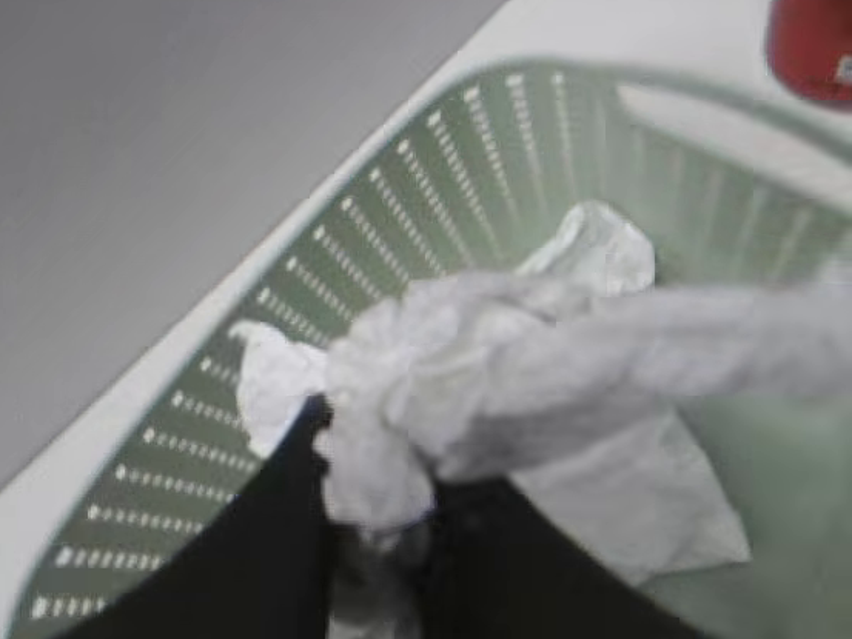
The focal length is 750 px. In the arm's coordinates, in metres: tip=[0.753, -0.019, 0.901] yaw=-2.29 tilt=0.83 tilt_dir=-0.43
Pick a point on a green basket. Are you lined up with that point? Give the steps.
Green basket: pixel (473, 184)
Spot straight below the gripper: (496, 527)
Offset right in the image: about 0.006 m, ignoring height (the point only appears left of the landing spot because of the viewpoint)
Offset up in the image: about 0.097 m
Image right, in the arm's axes = (cos(yaw), sin(yaw)) = (cos(-2.29), sin(-2.29)) = (-0.659, -0.752)
Image up, in the arm's axes = (-sin(yaw), cos(yaw)) = (0.752, -0.659)
Move = offset right * image right + offset up * image up = 0.006 * (-0.659, -0.752) + 0.097 * (0.752, -0.659) = (0.069, -0.068) m
New position = tip + move = (0.753, -0.019) + (0.069, -0.068) = (0.822, -0.087) m
Length of the move = sqrt(0.069^2 + (-0.068)^2) = 0.097 m
Lined up (within 0.02 m)? 0.097 >= 0.02, so no
